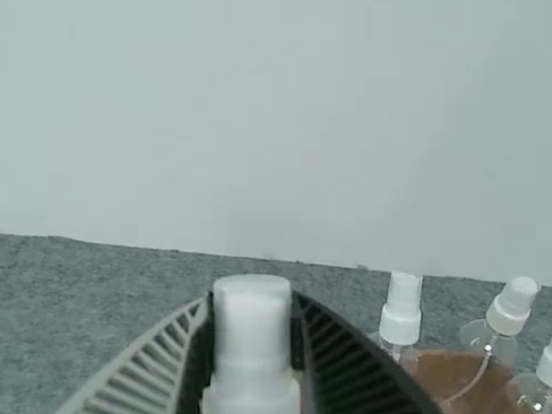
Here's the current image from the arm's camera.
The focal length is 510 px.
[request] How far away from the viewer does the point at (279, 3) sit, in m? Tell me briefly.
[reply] It's about 0.385 metres away.
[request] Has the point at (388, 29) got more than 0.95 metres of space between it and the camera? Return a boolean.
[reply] false
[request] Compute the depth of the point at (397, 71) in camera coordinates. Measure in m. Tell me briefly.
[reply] Approximately 0.416 metres.
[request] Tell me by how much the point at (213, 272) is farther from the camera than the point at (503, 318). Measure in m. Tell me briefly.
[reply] Close to 0.116 metres.
